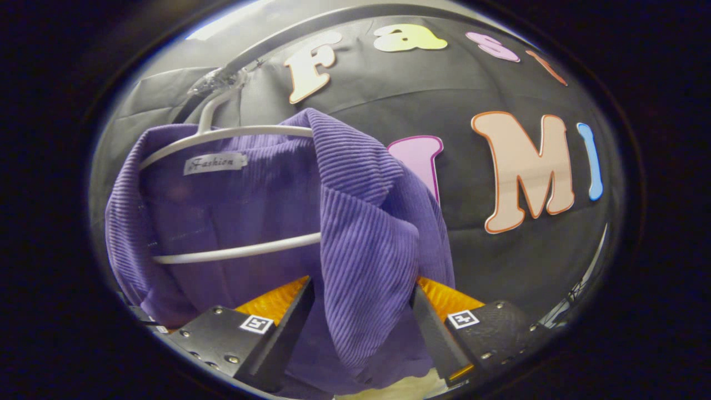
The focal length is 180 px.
[request] Is pixel (x=436, y=148) nearer the camera than pixel (x=441, y=311), or is it the reverse? Answer in a sentence.
[reply] In the depth comparison of pixel (x=436, y=148) and pixel (x=441, y=311), the closer one is pixel (x=441, y=311).
[request] What depth would a depth sensor at the camera report for pixel (x=397, y=115)? Answer in a sentence.
[reply] Relative to the camera, pixel (x=397, y=115) sits at a depth of 14.4 inches.
[request] Tell me how far into the scene pixel (x=274, y=101) sits, measured from the camera. Answer in a sentence.
[reply] The photo places pixel (x=274, y=101) at a depth of 19.4 inches.
[request] What is the depth value of pixel (x=292, y=309)? Answer in a sentence.
[reply] Pixel (x=292, y=309) has a depth from the camera of 3.3 inches.
[request] the depth at pixel (x=432, y=173)? Answer in a sentence.
[reply] Pixel (x=432, y=173) is at a depth of 14.2 inches.
[request] Tell me the distance from the viewpoint to pixel (x=329, y=203). Answer in a sentence.
[reply] The distance from the camera to pixel (x=329, y=203) is 3.9 inches.
